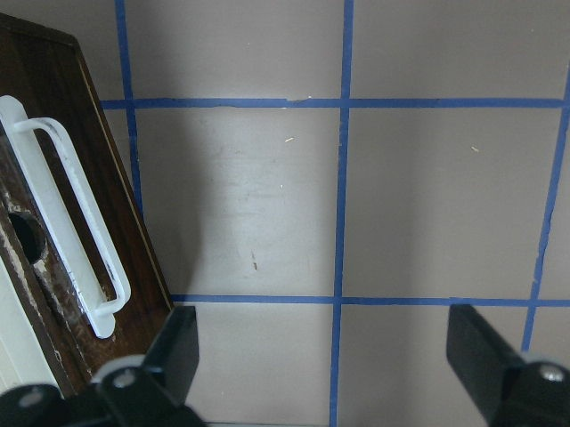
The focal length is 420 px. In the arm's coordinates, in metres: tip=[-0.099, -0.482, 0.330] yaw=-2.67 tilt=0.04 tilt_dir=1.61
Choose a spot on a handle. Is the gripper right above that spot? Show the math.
Handle: at (19, 126)
Where the gripper would land: (313, 177)
Offset right in the picture ≈ -0.215 m
Offset up in the picture ≈ 0.068 m
Picture right, in the arm's axes = (cos(yaw), sin(yaw)) = (cos(-2.67), sin(-2.67)) = (-0.891, -0.454)
Picture up, in the arm's axes = (-sin(yaw), cos(yaw)) = (0.454, -0.891)
Move = offset right × picture right + offset up × picture up = -0.215 × (-0.891, -0.454) + 0.068 × (0.454, -0.891) = (0.222, 0.037) m
Goal = tip + move = (-0.099, -0.482) + (0.222, 0.037) = (0.123, -0.445) m
Distance to move = √(0.222² + 0.037²) = 0.225 m
Lined up (within 0.02 m)? 0.225 ≥ 0.02, so no
